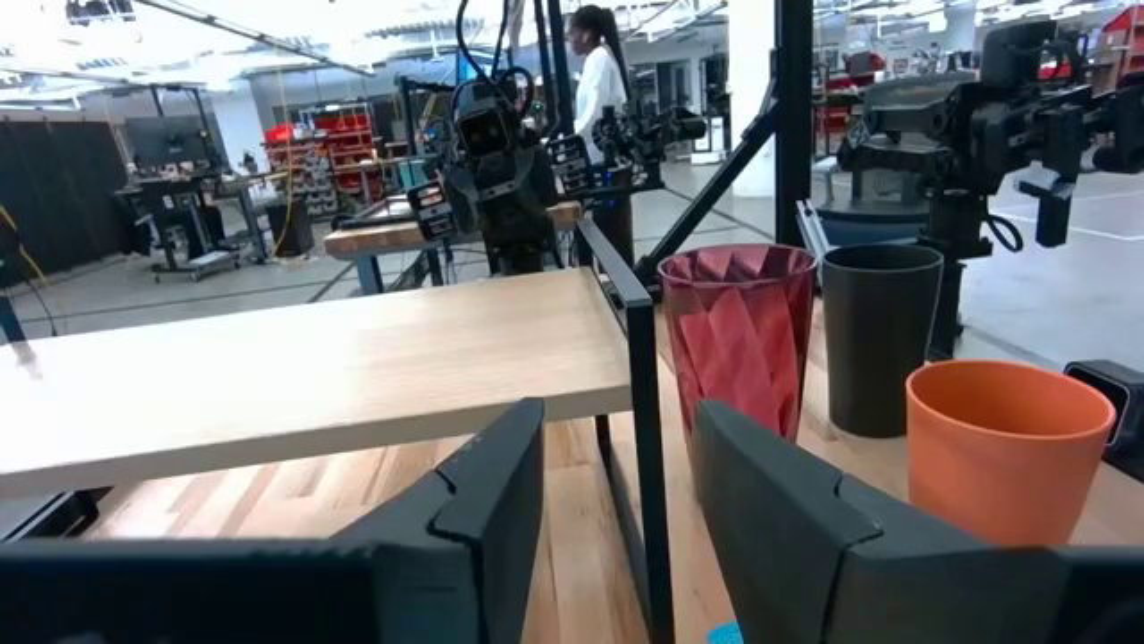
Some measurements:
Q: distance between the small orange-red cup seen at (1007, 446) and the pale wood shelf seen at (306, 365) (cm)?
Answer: Approx. 32.3 centimeters
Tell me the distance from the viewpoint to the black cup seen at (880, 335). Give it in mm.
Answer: Approx. 394 millimeters
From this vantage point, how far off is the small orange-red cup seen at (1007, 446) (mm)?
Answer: Approx. 244 millimeters
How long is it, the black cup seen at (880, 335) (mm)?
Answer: Approx. 142 millimeters
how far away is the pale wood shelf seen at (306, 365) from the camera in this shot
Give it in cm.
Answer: Approx. 29.0 centimeters
